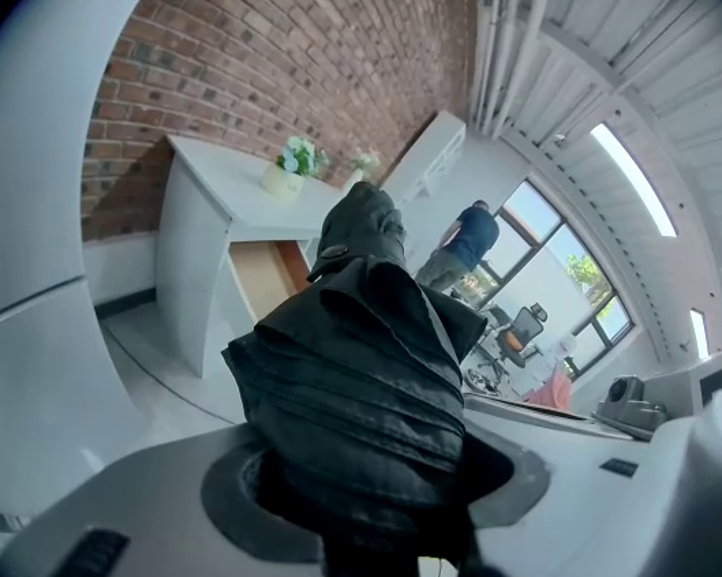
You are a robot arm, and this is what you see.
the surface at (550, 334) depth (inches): 106
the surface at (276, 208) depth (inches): 20
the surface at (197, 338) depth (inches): 24
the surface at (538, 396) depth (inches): 72
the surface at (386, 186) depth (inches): 78
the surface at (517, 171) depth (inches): 95
